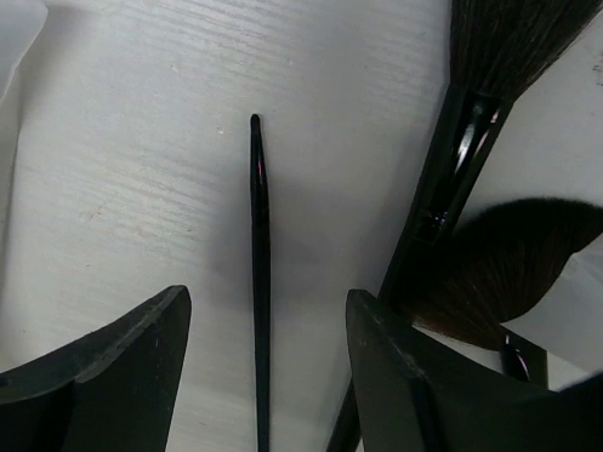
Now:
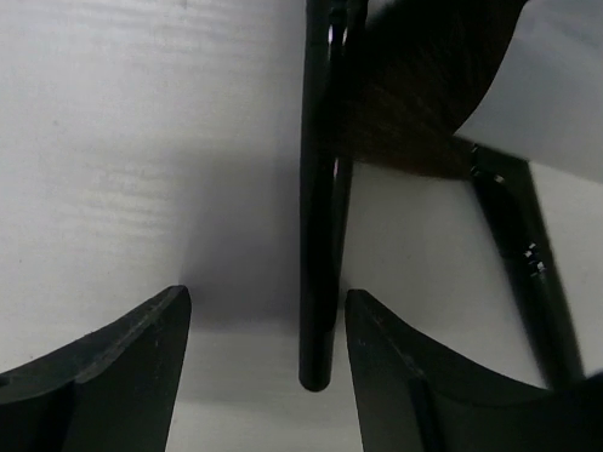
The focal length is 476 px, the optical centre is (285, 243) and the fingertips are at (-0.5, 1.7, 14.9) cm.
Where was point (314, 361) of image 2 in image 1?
[341, 449]
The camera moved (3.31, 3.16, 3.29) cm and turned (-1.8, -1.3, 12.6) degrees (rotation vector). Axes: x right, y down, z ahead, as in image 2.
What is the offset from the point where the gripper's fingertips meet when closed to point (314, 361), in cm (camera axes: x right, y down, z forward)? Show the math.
Match in image 1: (341, 449)
Lens distortion: small
Without the rotation = (341, 449) rotated by (1.8, 1.3, -12.6) degrees = (393, 414)
Parallax in x = 393 - 314 = 79 px
Pixels from centre = 393 - 285 = 108 px
Depth = (focal length * move right - pixels from centre * move ahead) / parallax = (476 * 3.31 - 108 * 3.29) / 79 = (1575.56 - 355.32) / 79 = 1220.24 / 79 = 15.4 cm
Right of the camera = (x - centre x) * depth / focal length = (314 - 285) * 15.4 / 476 = 0.9 cm
Down from the camera = (y - centre y) * depth / focal length = (361 - 243) * 15.4 / 476 = 3.8 cm
Offset = (right, down, depth) - fingertips = (0.9, 3.8, 15.4) - (-0.5, 1.7, 14.9) = (1.4, 2.1, 0.5) cm
If I closed now, would that point be between the fingertips? maybe
